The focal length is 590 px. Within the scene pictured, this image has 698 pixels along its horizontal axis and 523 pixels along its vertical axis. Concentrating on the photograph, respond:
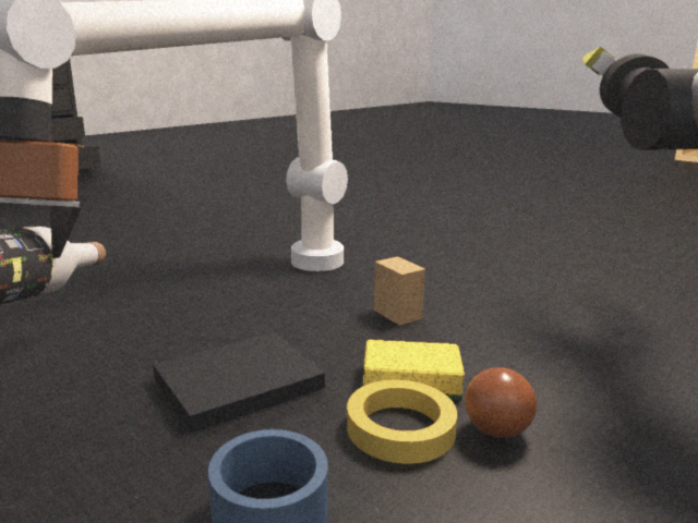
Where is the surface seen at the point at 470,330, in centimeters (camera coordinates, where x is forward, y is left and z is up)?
(81.4, -16.4, -9.4)

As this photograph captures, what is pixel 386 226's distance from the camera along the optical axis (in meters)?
1.294

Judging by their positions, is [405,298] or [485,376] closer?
[485,376]

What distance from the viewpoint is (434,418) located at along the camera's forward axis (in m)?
0.611

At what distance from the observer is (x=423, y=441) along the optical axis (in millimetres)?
543

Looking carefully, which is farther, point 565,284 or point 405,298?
point 565,284

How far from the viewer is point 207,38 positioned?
751 millimetres

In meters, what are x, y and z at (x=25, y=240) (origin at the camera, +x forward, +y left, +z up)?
(0.582, 0.326, 0.021)

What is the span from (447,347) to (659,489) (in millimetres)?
247

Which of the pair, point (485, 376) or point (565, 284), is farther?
point (565, 284)

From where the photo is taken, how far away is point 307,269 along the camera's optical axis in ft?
3.328

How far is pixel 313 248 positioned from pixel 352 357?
0.325 m

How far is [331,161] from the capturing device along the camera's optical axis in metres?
0.975

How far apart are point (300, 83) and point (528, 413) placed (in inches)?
23.73

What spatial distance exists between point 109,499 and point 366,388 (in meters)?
0.266

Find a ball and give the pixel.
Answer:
(501, 402)

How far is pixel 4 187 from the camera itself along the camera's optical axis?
1.940 feet

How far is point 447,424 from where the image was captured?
56.7 cm

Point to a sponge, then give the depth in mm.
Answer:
(416,365), 652 mm
